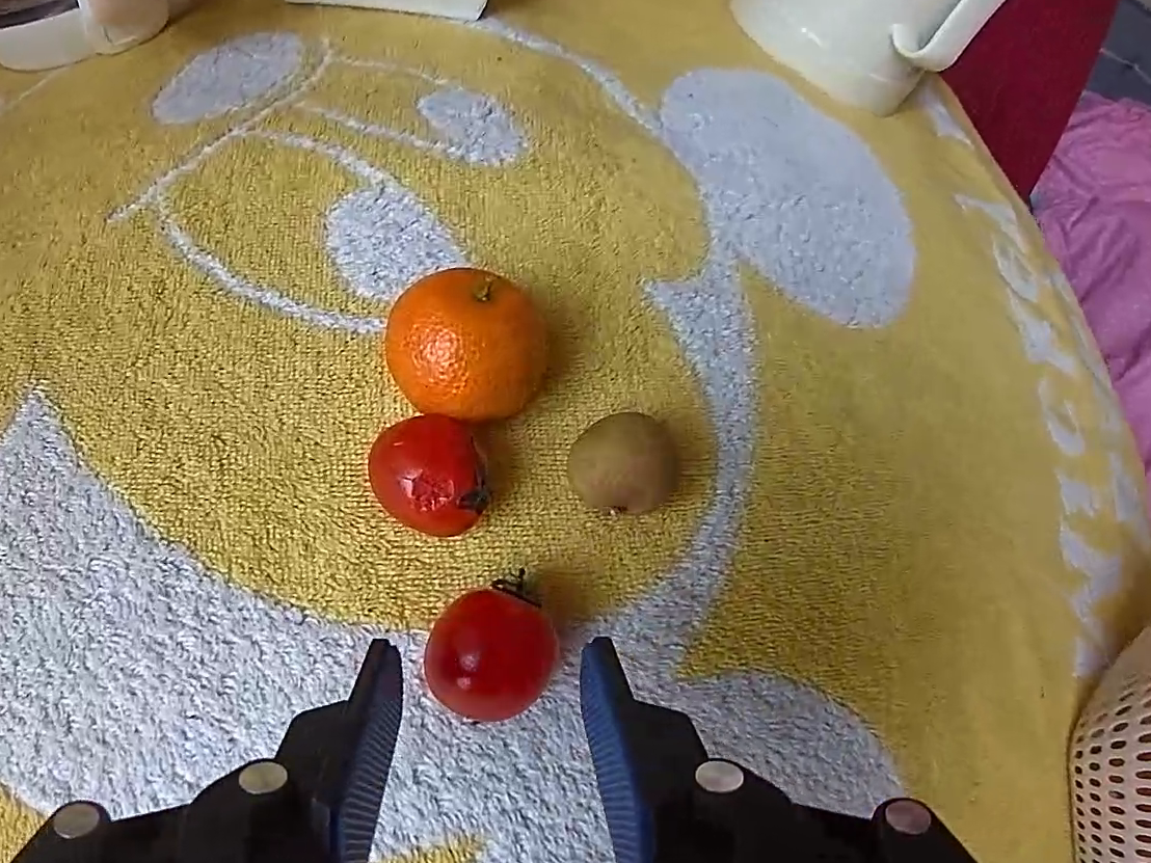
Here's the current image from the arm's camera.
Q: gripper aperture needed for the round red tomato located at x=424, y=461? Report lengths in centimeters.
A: 2.6 centimetres
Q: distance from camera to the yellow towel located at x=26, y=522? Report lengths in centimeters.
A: 13.8 centimetres
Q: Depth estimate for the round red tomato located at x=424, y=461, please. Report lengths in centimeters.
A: 14.1 centimetres
